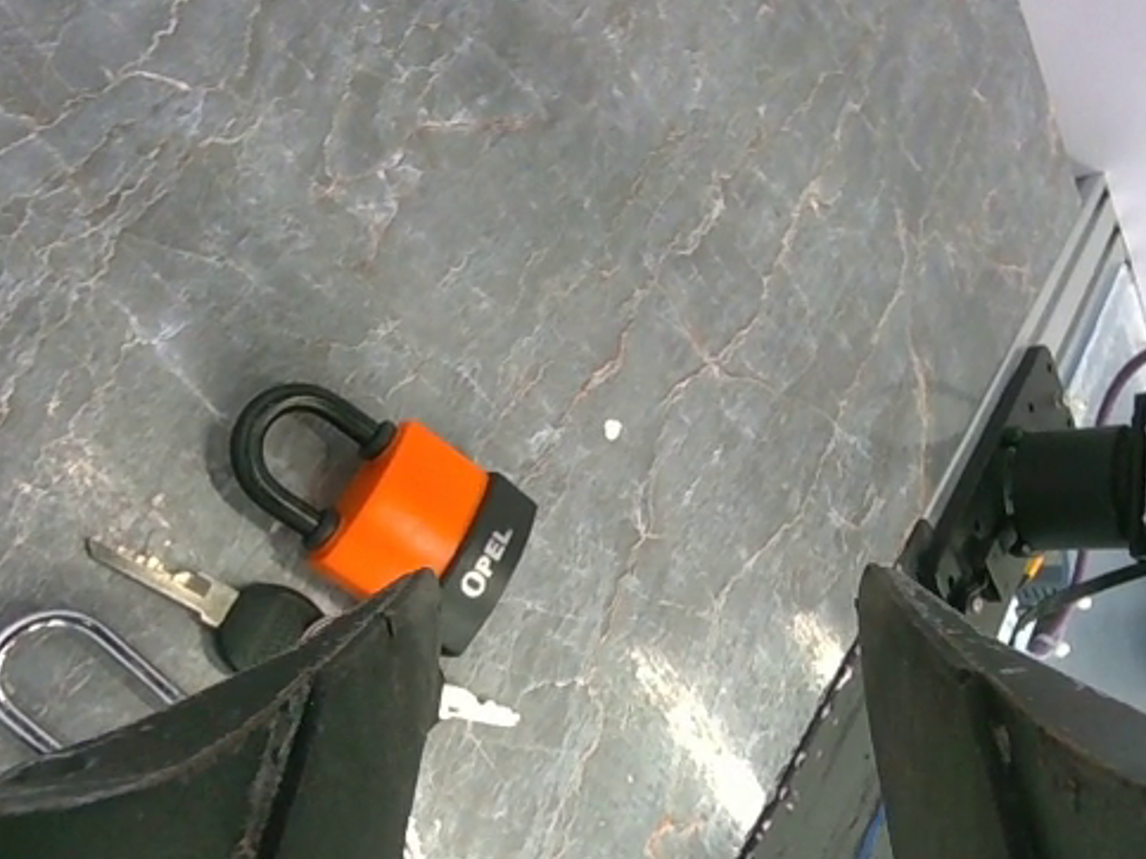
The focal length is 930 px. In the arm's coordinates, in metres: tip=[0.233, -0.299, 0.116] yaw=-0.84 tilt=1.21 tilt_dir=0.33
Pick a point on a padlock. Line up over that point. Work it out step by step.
Padlock: at (418, 508)
Where the gripper would land: (338, 605)
Offset right in the picture ≈ 0.009 m
Offset up in the picture ≈ 0.022 m
Picture right, in the arm's axes = (cos(yaw), sin(yaw)) = (cos(-0.84), sin(-0.84)) = (0.667, -0.745)
Picture up, in the arm's axes = (-sin(yaw), cos(yaw)) = (0.745, 0.667)
Move = offset right * picture right + offset up * picture up = 0.009 * (0.667, -0.745) + 0.022 * (0.745, 0.667) = (0.022, 0.008) m
Goal = tip + move = (0.233, -0.299) + (0.022, 0.008) = (0.255, -0.291) m
Distance to move = sqrt(0.022^2 + 0.008^2) = 0.023 m
Already lined up (within 0.02 m)? 0.023 >= 0.02, so no
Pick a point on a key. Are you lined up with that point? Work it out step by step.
Key: at (259, 618)
Where the gripper would land: (338, 605)
Offset right in the picture ≈ -0.020 m
Offset up in the picture ≈ -0.003 m
Picture right, in the arm's axes = (cos(yaw), sin(yaw)) = (cos(-0.84), sin(-0.84)) = (0.667, -0.745)
Picture up, in the arm's axes = (-sin(yaw), cos(yaw)) = (0.745, 0.667)
Move = offset right * picture right + offset up * picture up = -0.020 * (0.667, -0.745) + (-0.003) * (0.745, 0.667) = (-0.016, 0.013) m
Goal = tip + move = (0.233, -0.299) + (-0.016, 0.013) = (0.217, -0.286) m
Distance to move = sqrt((-0.016)^2 + 0.013^2) = 0.021 m
Lined up (within 0.02 m)? 0.021 >= 0.02, so no
